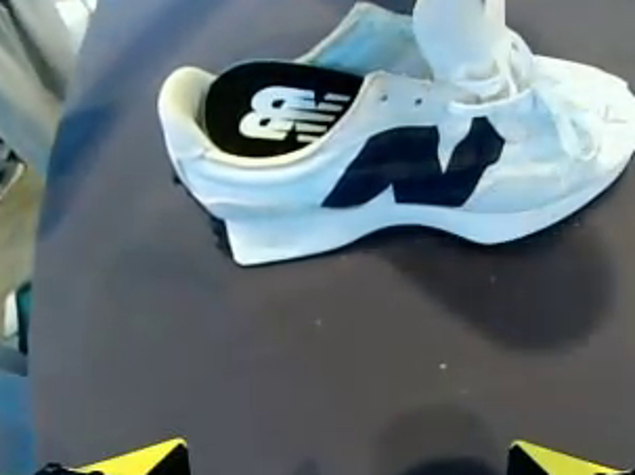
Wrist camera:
The estimated depth of pixel (485, 327) from the camera is 23.1 cm.
The insole at (281, 111) has a depth from the camera of 23.7 cm.
The range from the camera to pixel (369, 252) is 27.0 cm.
Comparing pixel (164, 371) with pixel (160, 130), the object at greater depth is pixel (160, 130).
Pixel (304, 258) is at a depth of 28.0 cm.
From the viewpoint of this photo, pixel (558, 325) is 21.9 cm away.
Pixel (554, 346) sits 21.4 cm from the camera.
Measured in 3D, the distance from pixel (304, 258) to the insole at (281, 111) is 9.4 cm.
